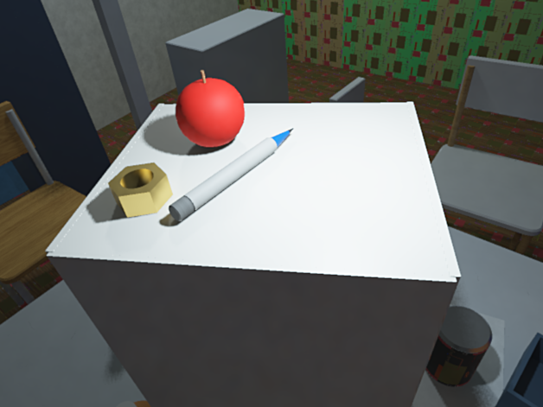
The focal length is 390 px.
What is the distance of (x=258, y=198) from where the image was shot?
0.29m

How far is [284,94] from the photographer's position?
2.25m

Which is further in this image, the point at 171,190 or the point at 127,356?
the point at 127,356

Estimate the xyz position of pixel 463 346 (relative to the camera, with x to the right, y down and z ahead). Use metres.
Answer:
(0.257, 0.191, 0.517)

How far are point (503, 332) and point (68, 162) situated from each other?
6.146ft

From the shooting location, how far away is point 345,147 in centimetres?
33.7

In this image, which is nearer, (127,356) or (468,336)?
(127,356)

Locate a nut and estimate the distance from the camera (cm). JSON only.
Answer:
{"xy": [142, 196], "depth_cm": 27.9}

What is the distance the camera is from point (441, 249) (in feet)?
0.80

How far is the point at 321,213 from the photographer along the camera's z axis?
27.6 cm

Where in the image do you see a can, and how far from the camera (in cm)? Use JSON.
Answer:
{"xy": [459, 346], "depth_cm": 51.7}

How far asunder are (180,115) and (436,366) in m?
0.51

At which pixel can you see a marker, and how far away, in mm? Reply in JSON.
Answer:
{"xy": [225, 176], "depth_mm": 298}

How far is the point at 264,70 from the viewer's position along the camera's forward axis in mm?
2022

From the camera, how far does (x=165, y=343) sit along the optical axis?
326mm

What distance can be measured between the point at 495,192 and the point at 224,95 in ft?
4.75

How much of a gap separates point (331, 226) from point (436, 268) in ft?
0.23

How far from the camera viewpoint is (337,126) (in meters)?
0.36

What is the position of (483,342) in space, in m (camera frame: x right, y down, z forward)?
(0.285, 0.187, 0.518)
